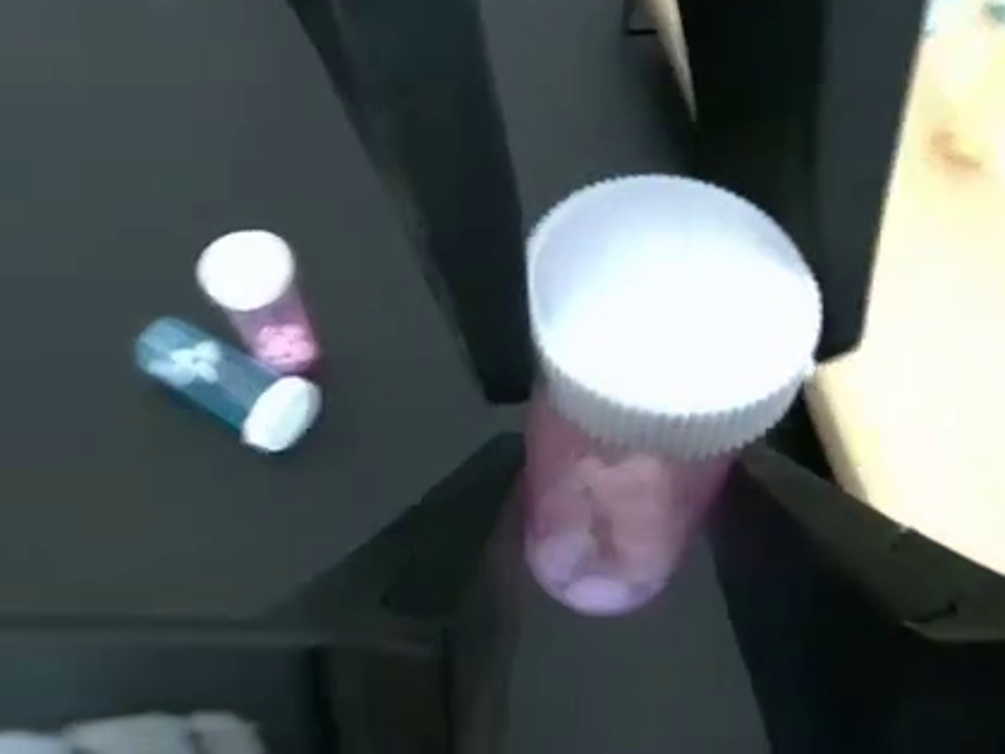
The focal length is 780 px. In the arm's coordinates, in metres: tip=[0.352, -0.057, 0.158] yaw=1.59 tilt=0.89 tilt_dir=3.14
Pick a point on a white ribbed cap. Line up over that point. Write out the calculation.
White ribbed cap: at (675, 307)
Going straight down, the gripper lands at: (614, 457)
Offset right in the image ≈ 0.000 m
Offset up in the image ≈ -0.005 m (measured in the arm's xy plane; from this camera angle, the point appears above the landing spot)
Image right, in the arm's axes = (cos(yaw), sin(yaw)) = (cos(1.59), sin(1.59)) = (-0.019, 1.000)
Image up, in the arm's axes = (-sin(yaw), cos(yaw)) = (-1.000, -0.019)
Move = offset right × image right + offset up × image up = 0.000 × (-0.019, 1.000) + (-0.005) × (-1.000, -0.019) = (0.005, 0.000) m
New position = tip + move = (0.352, -0.057) + (0.005, 0.000) = (0.357, -0.057) m
Length of the move = √(0.005² + 0.000²) = 0.005 m
Lined up before the move (within 0.02 m)? 0.005 < 0.02, so yes
